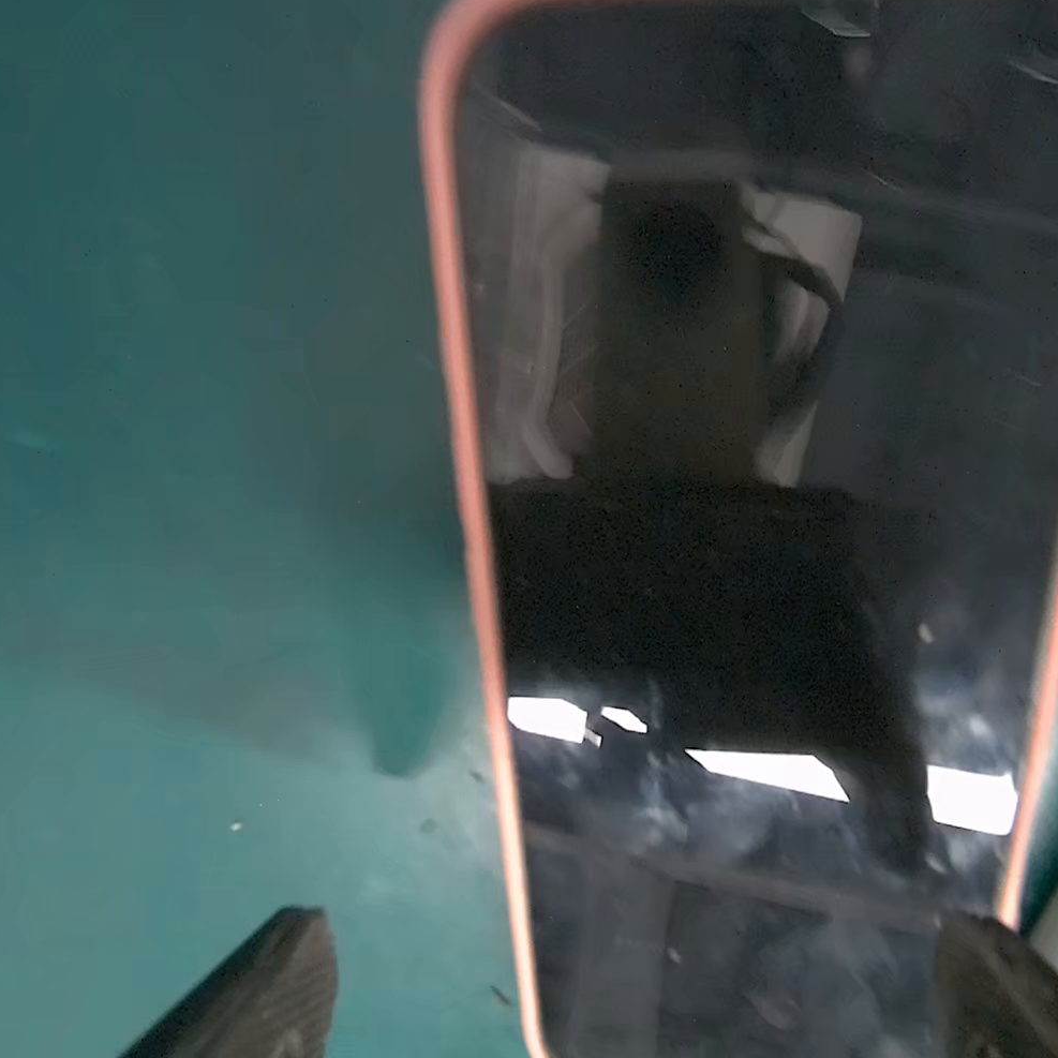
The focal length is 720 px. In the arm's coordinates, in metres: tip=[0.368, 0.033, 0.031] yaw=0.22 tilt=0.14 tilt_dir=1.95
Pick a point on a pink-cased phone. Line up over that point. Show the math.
Pink-cased phone: at (788, 481)
Going straight down, the gripper lands at: (638, 856)
Error right in the picture ≈ 0.021 m
Error up in the picture ≈ 0.056 m
Picture right, in the arm's axes = (cos(yaw), sin(yaw)) = (cos(0.22), sin(0.22)) = (0.976, 0.218)
Picture up, in the arm's axes = (-sin(yaw), cos(yaw)) = (-0.218, 0.976)
Move = error right * picture right + error up * picture up = 0.021 * (0.976, 0.218) + 0.056 * (-0.218, 0.976) = (0.008, 0.059) m
Target = tip + move = (0.368, 0.033) + (0.008, 0.059) = (0.376, 0.092) m
Length of the move = sqrt(0.008^2 + 0.059^2) = 0.060 m
Lined up before the move (within 0.02 m)? 0.060 >= 0.02, so no
